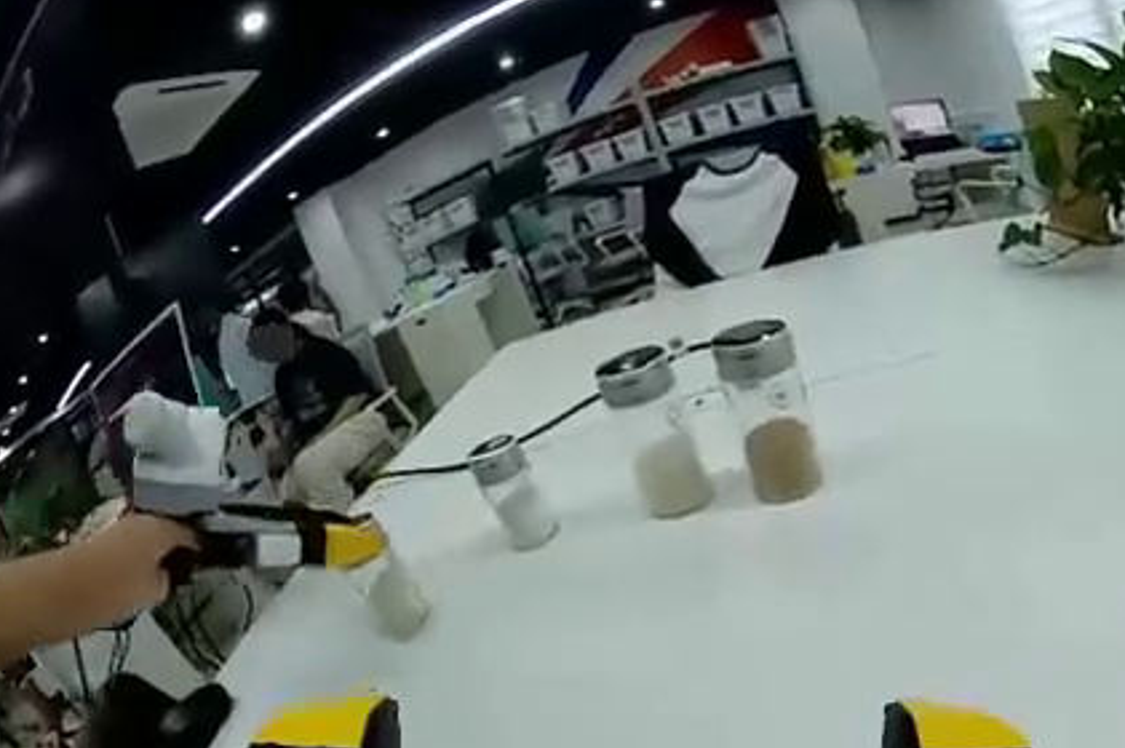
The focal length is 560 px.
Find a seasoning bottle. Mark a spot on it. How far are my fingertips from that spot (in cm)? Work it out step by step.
Where the fingertips would meet: at (687, 681), depth ≈ 12.8 cm
Seasoning bottle: at (749, 351), depth ≈ 35.7 cm
Forward = object depth - fingertip depth = 35.7 - 12.8 = 22.9 cm
Right of the fingertips ≈ 6.0 cm
Down from the fingertips ≈ -12.2 cm
Straight-line distance = √(forward² + right² + down²) = √(22.9² + 6.0² + (-12.2)²) = 26.6 cm
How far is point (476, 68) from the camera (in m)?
4.337
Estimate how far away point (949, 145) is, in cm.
251.1
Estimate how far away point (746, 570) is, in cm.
35.2
